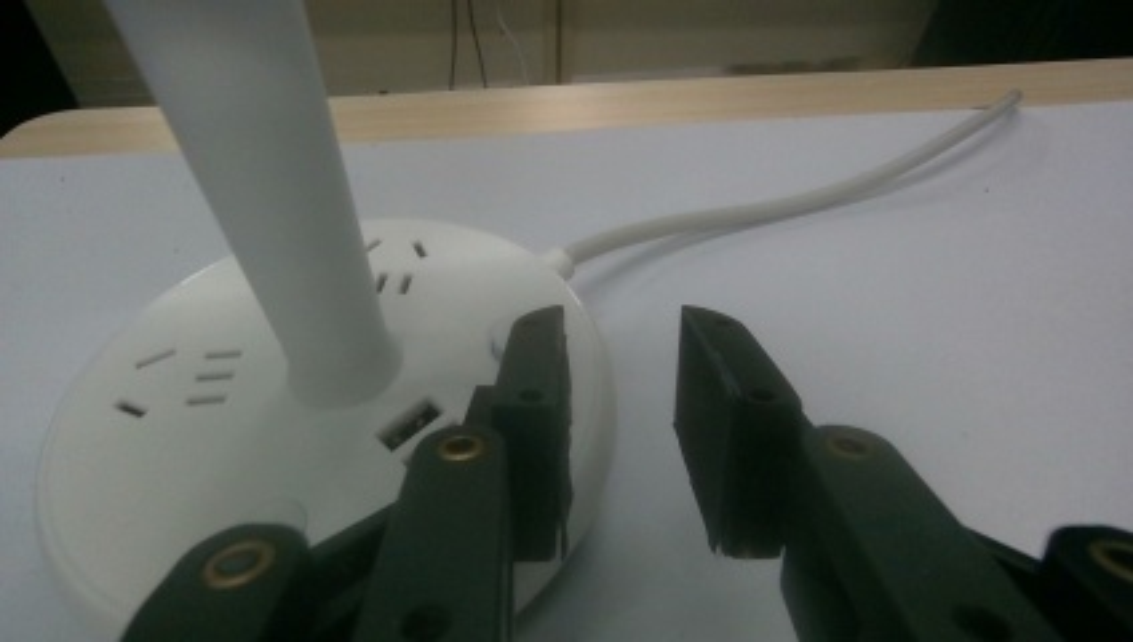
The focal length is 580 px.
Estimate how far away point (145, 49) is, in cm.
7.3
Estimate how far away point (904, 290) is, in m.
0.192
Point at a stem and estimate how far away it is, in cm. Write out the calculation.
Location: (279, 201)
Edge pixels: (212, 211), (339, 148)
Size in the image = sqrt((339 - 212)^2 + (211 - 148)^2) = 142 px
True size: about 2.2 cm
Depth = focal length * true size / size in the image = 580 * 2.2 / 142 = 9.0 cm
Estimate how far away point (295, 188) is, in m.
0.088
